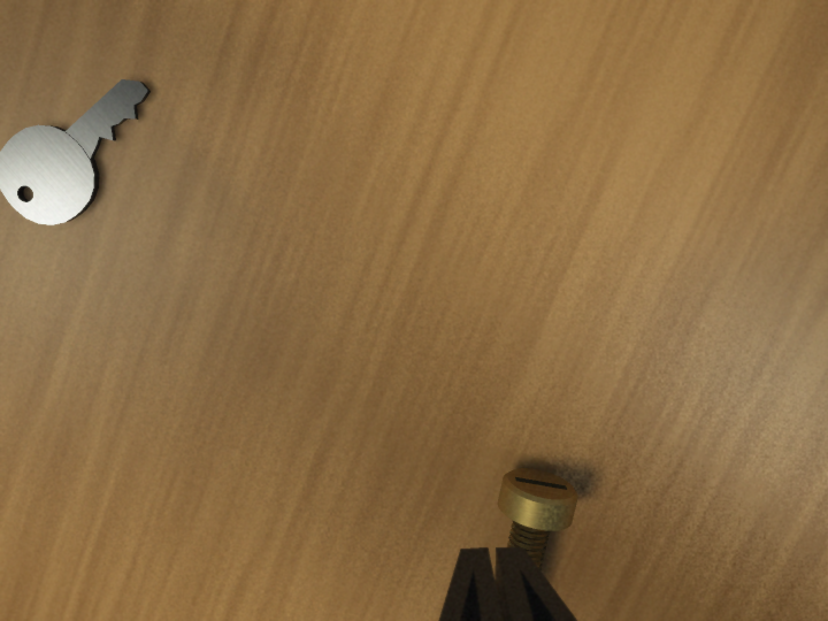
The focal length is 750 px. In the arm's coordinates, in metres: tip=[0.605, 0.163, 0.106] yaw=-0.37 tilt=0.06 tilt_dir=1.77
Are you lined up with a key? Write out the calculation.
Key: at (64, 158)
Where the gripper would land: (460, 361)
Error right in the picture ≈ -0.094 m
Error up in the picture ≈ 0.052 m
Picture right, in the arm's axes = (cos(yaw), sin(yaw)) = (cos(-0.37), sin(-0.37)) = (0.932, -0.362)
Picture up, in the arm's axes = (-sin(yaw), cos(yaw)) = (0.362, 0.932)
Move = error right * picture right + error up * picture up = -0.094 * (0.932, -0.362) + 0.052 * (0.362, 0.932) = (-0.069, 0.082) m
Target = tip + move = (0.605, 0.163) + (-0.069, 0.082) = (0.536, 0.245) m
Length of the move = sqrt((-0.069)^2 + 0.082^2) = 0.107 m
Lined up (within 0.02 m)? 0.107 >= 0.02, so no
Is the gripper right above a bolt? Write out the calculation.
Bolt: at (536, 508)
Where the gripper would land: (460, 361)
Error right in the picture ≈ 0.017 m
Error up in the picture ≈ -0.031 m
Picture right, in the arm's axes = (cos(yaw), sin(yaw)) = (cos(-0.37), sin(-0.37)) = (0.932, -0.362)
Picture up, in the arm's axes = (-sin(yaw), cos(yaw)) = (0.362, 0.932)
Move = error right * picture right + error up * picture up = 0.017 * (0.932, -0.362) + (-0.031) * (0.362, 0.932) = (0.005, -0.035) m
Target = tip + move = (0.605, 0.163) + (0.005, -0.035) = (0.610, 0.128) m
Length of the move = sqrt(0.005^2 + (-0.035)^2) = 0.035 m
Lined up (within 0.02 m)? 0.035 >= 0.02, so no
